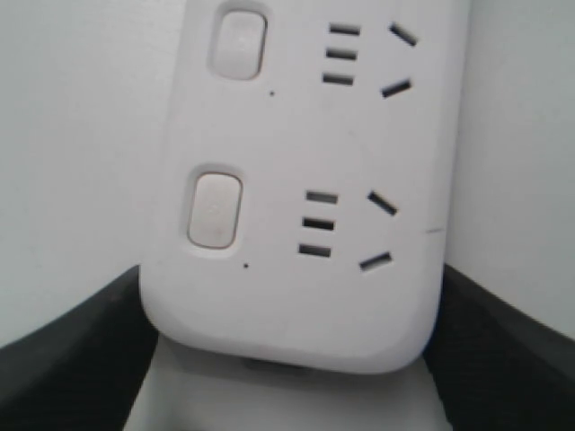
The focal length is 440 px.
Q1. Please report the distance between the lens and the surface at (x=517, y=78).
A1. I'd estimate 135 mm.

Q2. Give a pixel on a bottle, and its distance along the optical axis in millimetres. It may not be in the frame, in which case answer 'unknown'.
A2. unknown

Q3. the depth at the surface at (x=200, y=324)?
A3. The surface at (x=200, y=324) sits about 97 mm away.

